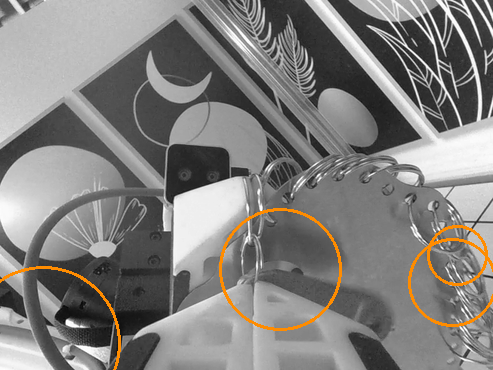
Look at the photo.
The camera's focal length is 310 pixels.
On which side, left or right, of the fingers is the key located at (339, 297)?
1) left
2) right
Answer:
2
